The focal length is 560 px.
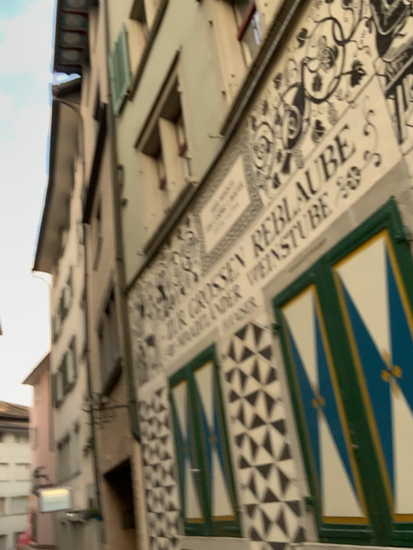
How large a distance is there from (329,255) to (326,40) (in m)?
1.26

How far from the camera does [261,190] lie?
4177 millimetres

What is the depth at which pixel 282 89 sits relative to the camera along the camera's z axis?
12.5 feet

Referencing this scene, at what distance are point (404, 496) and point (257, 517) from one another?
5.95ft

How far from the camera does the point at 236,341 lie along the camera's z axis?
15.1ft

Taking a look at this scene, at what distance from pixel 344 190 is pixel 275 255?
939 mm

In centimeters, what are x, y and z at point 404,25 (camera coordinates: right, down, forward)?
(94, -118, 262)

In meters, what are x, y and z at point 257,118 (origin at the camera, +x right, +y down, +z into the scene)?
(0.39, -1.19, 4.24)

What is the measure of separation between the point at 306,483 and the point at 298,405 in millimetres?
482

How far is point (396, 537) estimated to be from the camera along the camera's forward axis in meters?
2.75

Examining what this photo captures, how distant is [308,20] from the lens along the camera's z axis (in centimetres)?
345

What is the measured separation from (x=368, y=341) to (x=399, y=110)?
1.17m

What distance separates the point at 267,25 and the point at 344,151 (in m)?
1.48

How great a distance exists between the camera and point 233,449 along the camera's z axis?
4.57m

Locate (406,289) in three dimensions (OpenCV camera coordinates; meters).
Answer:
(0.96, 0.07, 2.67)

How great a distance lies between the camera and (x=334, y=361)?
3.24 metres

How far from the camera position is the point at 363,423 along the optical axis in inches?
117

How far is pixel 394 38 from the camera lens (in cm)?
270
